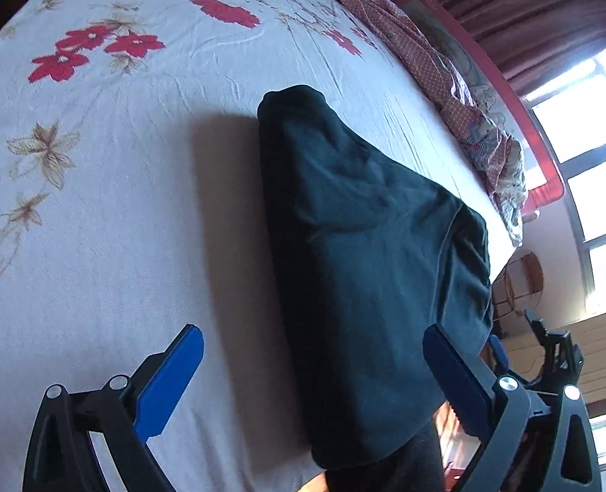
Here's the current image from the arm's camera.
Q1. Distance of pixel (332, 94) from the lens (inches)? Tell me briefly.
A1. Close to 12.1 inches.

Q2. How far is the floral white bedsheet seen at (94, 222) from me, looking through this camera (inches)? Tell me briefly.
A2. 4.4 inches from the camera.

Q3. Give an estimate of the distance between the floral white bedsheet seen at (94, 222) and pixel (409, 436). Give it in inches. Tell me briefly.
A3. About 9.1 inches.

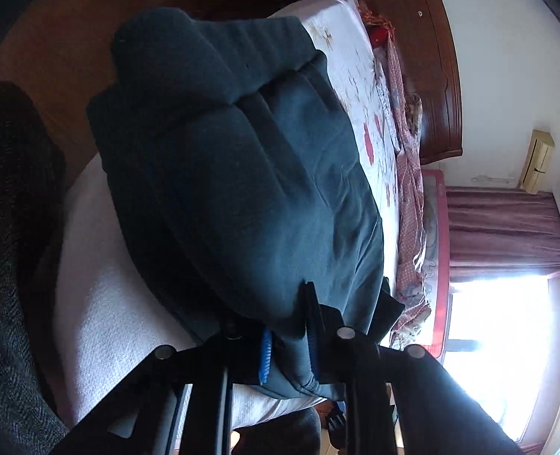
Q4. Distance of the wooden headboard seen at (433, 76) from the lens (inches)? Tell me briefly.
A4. Close to 48.1 inches.

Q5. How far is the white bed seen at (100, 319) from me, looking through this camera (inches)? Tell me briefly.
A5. 2.6 inches from the camera.

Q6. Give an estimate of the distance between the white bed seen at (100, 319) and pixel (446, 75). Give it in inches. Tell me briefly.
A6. About 84.7 inches.

